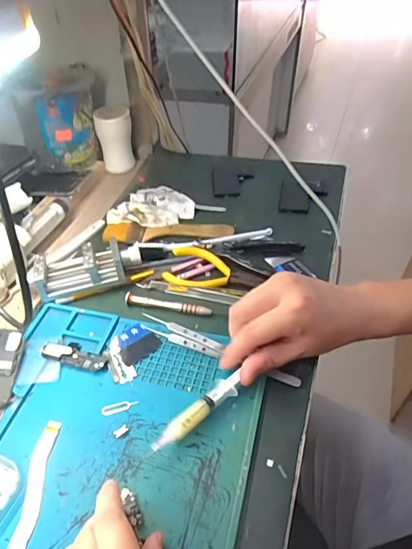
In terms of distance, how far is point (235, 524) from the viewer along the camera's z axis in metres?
0.264

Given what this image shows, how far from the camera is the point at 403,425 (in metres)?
1.145

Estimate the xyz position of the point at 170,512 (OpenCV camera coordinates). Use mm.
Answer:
(-27, 177, 270)

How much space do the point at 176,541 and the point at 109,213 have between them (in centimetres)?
39.6

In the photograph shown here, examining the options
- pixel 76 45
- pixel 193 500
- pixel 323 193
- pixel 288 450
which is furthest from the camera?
pixel 76 45

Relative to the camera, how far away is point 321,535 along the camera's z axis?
1.699 feet

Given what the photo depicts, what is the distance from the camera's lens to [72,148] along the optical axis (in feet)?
1.965

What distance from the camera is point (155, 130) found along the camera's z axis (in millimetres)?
685

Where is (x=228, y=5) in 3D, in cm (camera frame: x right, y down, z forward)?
(4.6, -69.8, 119.9)

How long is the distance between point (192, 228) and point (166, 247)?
1.86 inches

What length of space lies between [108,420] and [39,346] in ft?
0.380

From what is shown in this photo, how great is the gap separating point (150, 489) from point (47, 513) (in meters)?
0.080

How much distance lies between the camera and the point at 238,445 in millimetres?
309

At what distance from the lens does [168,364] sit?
37.1cm

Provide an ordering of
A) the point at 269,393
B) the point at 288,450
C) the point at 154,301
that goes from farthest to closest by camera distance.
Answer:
1. the point at 154,301
2. the point at 269,393
3. the point at 288,450

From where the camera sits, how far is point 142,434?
31.6cm

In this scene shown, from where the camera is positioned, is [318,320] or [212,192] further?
[212,192]

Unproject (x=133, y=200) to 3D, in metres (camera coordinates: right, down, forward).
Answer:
(-0.102, -0.093, 0.551)

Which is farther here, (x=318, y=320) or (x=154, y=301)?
(x=154, y=301)

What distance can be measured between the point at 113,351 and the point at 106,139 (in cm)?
36.6

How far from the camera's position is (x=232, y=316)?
13.74 inches

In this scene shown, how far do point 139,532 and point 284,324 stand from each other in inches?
7.50

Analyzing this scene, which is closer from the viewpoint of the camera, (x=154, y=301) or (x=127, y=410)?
(x=127, y=410)
